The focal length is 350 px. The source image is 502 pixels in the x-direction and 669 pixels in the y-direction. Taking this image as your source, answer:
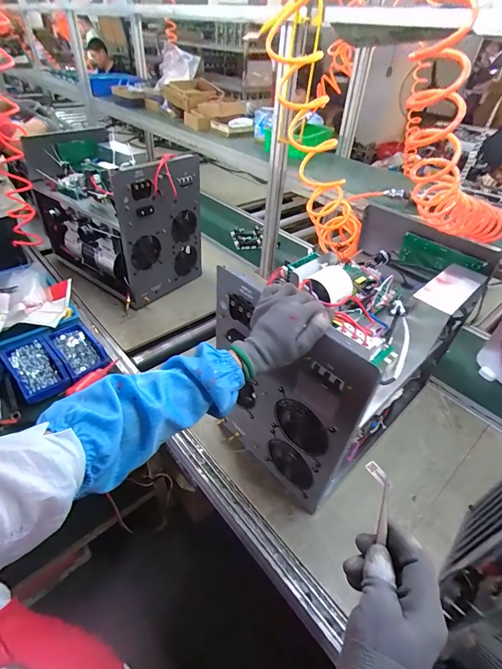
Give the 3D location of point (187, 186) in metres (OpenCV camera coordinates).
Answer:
(-0.207, -0.485, 1.138)

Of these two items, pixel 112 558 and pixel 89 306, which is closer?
pixel 89 306

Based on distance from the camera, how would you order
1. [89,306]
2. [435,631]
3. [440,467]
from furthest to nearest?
1. [89,306]
2. [440,467]
3. [435,631]

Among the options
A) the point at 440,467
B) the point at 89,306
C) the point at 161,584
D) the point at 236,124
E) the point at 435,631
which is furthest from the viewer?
the point at 236,124

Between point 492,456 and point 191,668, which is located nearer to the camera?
point 492,456

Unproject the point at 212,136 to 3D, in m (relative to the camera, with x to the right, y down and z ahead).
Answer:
(-0.167, -0.861, 1.506)

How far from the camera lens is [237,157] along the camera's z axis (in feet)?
4.744

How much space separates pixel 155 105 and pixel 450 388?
1.801 meters

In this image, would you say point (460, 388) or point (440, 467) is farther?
point (460, 388)

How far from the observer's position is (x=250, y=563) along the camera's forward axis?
4.408ft

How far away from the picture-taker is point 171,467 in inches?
49.04

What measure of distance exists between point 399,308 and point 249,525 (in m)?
0.514

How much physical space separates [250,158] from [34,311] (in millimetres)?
1007

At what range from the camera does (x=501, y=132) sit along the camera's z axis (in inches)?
65.01

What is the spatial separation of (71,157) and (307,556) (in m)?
1.528

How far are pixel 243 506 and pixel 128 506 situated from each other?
58.7cm

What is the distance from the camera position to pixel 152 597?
4.305ft

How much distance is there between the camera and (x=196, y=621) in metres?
1.268

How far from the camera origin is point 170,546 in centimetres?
138.7

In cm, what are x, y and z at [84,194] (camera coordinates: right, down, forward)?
(-51.6, -43.3, 107.6)

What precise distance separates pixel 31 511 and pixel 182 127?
5.624 feet

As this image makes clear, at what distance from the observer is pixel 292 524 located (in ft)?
2.297

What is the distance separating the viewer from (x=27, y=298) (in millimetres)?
1062
